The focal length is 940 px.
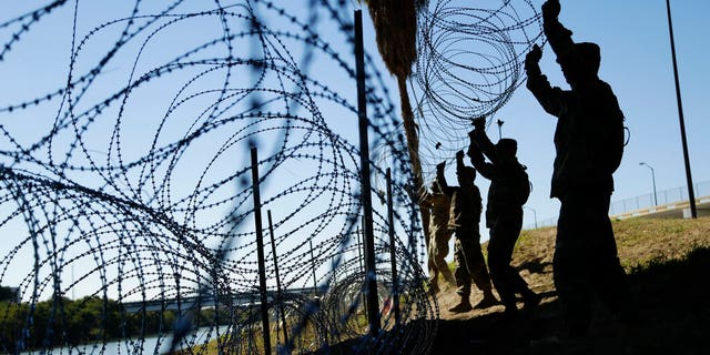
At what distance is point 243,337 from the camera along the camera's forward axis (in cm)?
950

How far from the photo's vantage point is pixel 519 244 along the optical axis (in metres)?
17.5

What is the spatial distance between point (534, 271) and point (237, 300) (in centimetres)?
814

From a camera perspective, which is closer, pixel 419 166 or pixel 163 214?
pixel 163 214

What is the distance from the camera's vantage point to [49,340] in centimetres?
554

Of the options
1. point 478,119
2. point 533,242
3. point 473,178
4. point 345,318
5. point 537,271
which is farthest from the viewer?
point 533,242

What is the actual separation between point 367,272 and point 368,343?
58 cm

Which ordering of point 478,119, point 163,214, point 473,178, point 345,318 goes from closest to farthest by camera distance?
point 163,214
point 345,318
point 478,119
point 473,178

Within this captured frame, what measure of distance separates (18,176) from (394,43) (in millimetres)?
14632

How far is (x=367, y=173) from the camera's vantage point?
23.9 ft

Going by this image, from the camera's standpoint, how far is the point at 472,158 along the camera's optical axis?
10438 millimetres

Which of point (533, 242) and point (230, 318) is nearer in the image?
point (230, 318)

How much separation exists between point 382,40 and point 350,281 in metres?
11.8

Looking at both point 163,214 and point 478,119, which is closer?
point 163,214

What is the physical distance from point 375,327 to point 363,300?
7.07 m

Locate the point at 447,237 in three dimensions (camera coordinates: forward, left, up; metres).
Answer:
(15.33, -1.52, -0.99)

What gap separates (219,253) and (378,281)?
1922mm

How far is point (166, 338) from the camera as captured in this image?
700 centimetres

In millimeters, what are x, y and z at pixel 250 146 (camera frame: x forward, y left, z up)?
(8648, 970, 282)

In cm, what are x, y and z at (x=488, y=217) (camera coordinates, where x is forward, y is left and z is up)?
(1030, -147, -45)

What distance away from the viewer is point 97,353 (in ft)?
22.1

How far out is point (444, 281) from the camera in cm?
1784

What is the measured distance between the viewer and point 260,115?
22.0 ft
